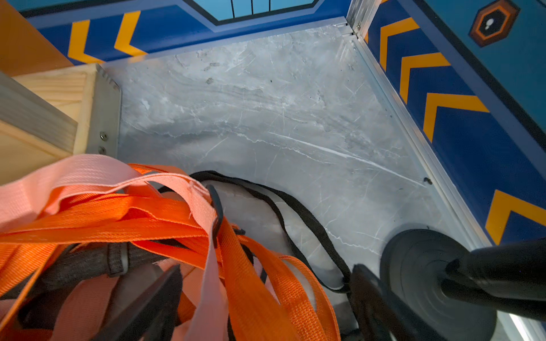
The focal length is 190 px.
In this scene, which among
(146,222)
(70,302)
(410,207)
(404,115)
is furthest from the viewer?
(404,115)

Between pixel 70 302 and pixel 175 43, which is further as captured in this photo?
pixel 175 43

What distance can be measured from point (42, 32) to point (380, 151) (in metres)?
0.575

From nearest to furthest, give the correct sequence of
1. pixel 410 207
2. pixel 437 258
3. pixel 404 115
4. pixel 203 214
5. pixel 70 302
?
pixel 203 214, pixel 70 302, pixel 437 258, pixel 410 207, pixel 404 115

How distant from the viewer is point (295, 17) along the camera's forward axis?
406 mm

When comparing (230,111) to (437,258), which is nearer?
(437,258)

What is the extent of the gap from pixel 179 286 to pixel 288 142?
0.756ft

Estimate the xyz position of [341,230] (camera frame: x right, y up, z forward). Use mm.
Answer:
(96, -76, 246)

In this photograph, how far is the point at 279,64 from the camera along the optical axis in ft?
1.154

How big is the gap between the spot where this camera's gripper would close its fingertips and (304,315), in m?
0.074

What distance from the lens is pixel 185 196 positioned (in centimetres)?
13.9

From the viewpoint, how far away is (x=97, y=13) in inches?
12.36

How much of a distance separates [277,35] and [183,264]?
1.306 ft

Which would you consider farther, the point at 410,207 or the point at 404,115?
the point at 404,115

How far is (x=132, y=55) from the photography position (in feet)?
1.263

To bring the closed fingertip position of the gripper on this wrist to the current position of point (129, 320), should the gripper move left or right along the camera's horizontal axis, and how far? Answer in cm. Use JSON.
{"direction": "left", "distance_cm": 4.6}

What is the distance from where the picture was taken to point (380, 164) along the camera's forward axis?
279 mm

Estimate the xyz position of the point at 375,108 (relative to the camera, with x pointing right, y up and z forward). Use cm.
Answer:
(17.9, 8.8, 31.4)

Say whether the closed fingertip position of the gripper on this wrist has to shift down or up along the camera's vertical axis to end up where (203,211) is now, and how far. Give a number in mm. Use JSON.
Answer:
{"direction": "up", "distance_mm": 23}

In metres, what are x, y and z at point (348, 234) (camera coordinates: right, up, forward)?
(0.104, -0.081, 0.244)

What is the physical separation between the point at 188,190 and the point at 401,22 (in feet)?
1.477

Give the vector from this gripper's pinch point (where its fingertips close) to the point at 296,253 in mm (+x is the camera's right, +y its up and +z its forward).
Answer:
(35, -48, 140)

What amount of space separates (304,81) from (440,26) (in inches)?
8.28

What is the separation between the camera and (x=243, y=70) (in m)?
0.346

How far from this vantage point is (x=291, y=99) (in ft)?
1.056

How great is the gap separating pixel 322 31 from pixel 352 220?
344mm

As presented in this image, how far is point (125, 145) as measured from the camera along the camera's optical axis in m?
0.292
